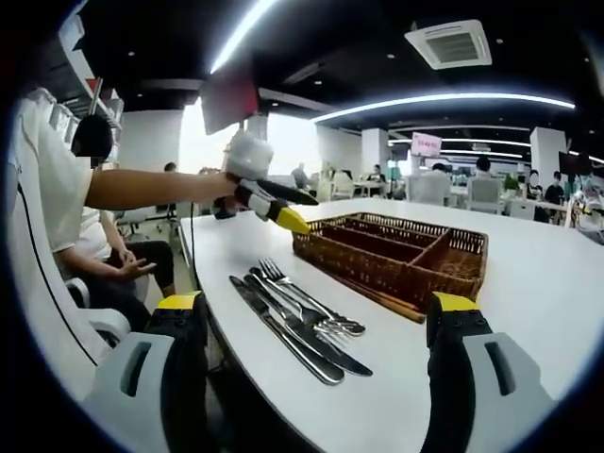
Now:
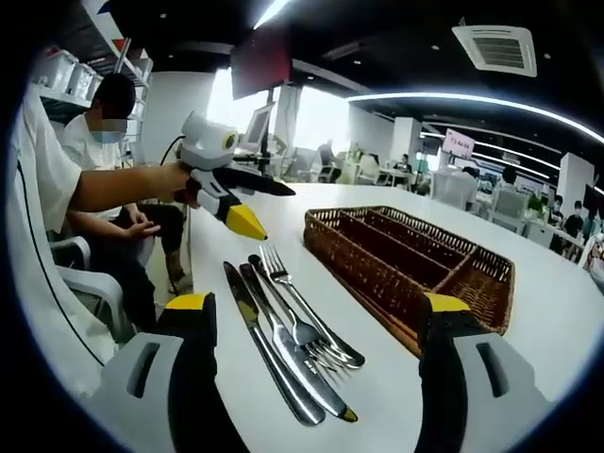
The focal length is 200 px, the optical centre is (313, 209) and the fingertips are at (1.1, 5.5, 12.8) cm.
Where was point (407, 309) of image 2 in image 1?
[392, 286]
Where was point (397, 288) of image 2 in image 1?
[381, 271]
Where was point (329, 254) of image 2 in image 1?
[318, 257]
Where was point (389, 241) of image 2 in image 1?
[368, 237]
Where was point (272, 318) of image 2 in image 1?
[281, 310]
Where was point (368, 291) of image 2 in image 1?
[356, 278]
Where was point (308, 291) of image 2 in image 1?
[306, 286]
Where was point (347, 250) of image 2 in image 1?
[334, 250]
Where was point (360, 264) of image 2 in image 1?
[346, 260]
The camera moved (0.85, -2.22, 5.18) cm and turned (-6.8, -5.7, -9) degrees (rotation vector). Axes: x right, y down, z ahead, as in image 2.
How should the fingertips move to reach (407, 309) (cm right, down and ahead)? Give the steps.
In image 1: (392, 286)
Lens distortion: too large to triangulate
Depth ≈ 17.8 cm
Right of the camera ≈ 10.0 cm
Down from the camera ≈ 10.7 cm
From the fingertips = (right, down, depth) - fingertips = (10.0, 10.7, 17.8) - (1.1, 5.5, 12.8) = (8.9, 5.2, 5.0) cm
If I closed now, would that point be between the fingertips? no
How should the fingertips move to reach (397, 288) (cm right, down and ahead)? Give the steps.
In image 1: (381, 271)
Lens distortion: too large to triangulate
Depth ≈ 19.1 cm
Right of the camera ≈ 9.1 cm
Down from the camera ≈ 8.6 cm
From the fingertips = (right, down, depth) - fingertips = (9.1, 8.6, 19.1) - (1.1, 5.5, 12.8) = (8.0, 3.1, 6.3) cm
If I closed now, would that point be between the fingertips? no
